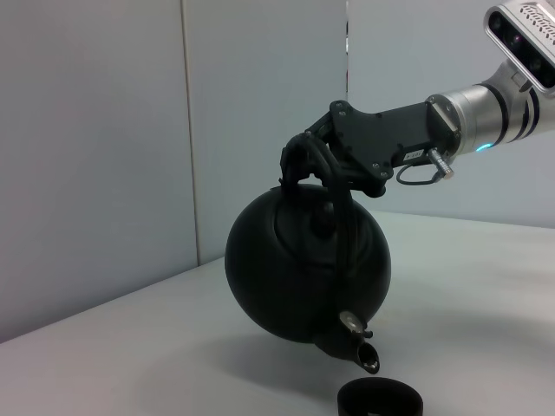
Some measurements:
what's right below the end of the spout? a black cup
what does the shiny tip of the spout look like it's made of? metal
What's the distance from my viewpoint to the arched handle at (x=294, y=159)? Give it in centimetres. 37.7 centimetres
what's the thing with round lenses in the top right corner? a camera
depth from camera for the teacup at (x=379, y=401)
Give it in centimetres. 34.3 centimetres
